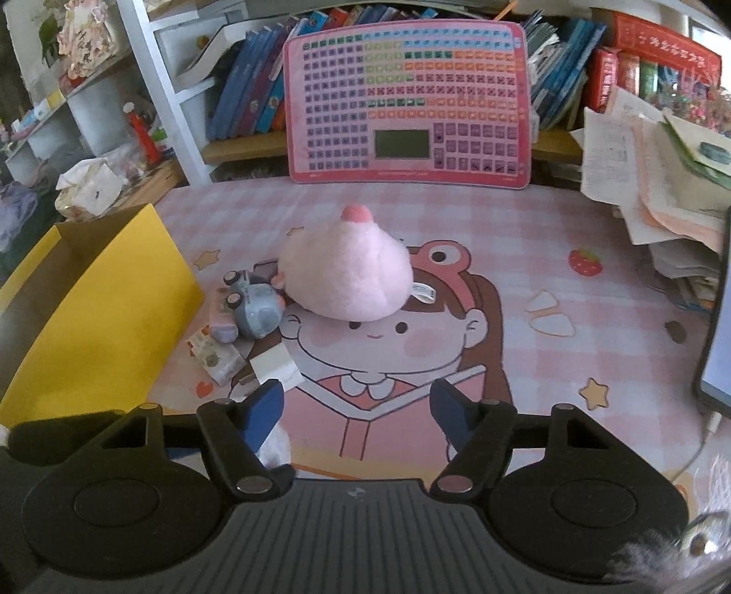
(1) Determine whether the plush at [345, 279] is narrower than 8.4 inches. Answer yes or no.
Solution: Yes.
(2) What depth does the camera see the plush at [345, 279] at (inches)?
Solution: Roughly 8.8 inches from the viewpoint.
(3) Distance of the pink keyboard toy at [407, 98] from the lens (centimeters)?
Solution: I'd estimate 35.6 centimeters.
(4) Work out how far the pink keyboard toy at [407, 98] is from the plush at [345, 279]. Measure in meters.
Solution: Approximately 0.276 meters.
